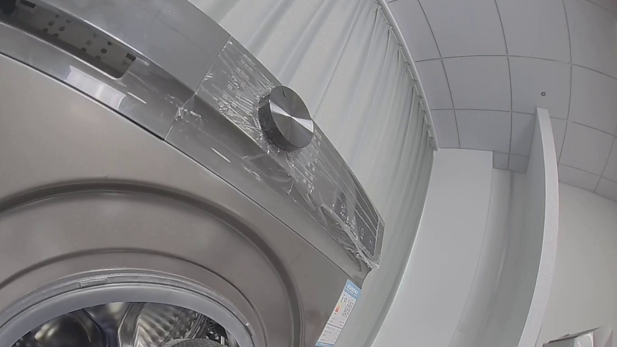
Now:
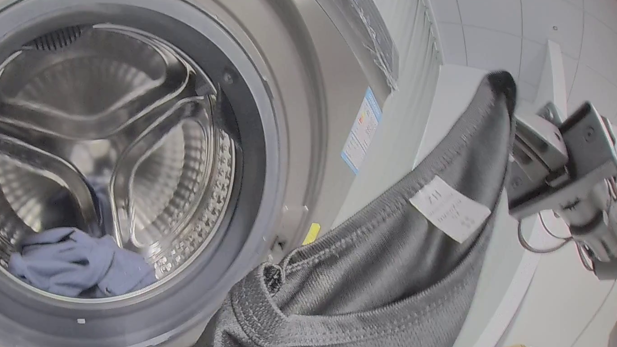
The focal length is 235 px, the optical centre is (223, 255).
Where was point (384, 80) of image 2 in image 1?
[365, 265]
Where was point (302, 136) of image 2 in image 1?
[279, 343]
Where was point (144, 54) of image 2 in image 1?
hidden
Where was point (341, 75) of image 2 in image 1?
[320, 288]
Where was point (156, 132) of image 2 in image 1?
hidden
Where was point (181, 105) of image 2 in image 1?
hidden
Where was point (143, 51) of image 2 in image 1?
hidden
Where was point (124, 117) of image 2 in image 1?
hidden
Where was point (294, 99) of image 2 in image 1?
[274, 321]
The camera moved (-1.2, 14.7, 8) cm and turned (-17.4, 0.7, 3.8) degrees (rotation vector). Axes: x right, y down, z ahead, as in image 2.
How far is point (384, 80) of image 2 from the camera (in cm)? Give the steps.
Same point in image 1: (365, 265)
Lens distortion: too large to triangulate
Depth by eye ≈ 24.2 cm
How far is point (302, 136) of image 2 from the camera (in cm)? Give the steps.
Same point in image 1: (279, 343)
Lens distortion: too large to triangulate
Depth by eye ≈ 23.2 cm
